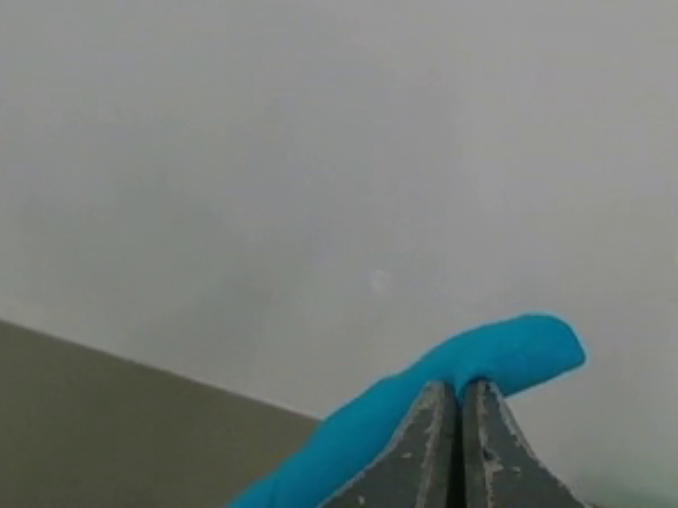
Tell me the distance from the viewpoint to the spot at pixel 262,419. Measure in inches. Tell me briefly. The spot at pixel 262,419 lies at roughly 23.6 inches from the camera.
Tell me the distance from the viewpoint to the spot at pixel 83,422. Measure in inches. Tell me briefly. The spot at pixel 83,422 lies at roughly 23.0 inches from the camera.
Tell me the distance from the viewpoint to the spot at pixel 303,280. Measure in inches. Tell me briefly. The spot at pixel 303,280 lies at roughly 19.3 inches from the camera.
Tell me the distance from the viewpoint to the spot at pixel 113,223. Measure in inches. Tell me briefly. The spot at pixel 113,223 lies at roughly 19.6 inches from the camera.
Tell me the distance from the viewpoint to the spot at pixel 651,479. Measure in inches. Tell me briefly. The spot at pixel 651,479 lies at roughly 21.8 inches from the camera.
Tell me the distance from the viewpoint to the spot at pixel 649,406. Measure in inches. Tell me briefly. The spot at pixel 649,406 lies at roughly 19.4 inches from the camera.
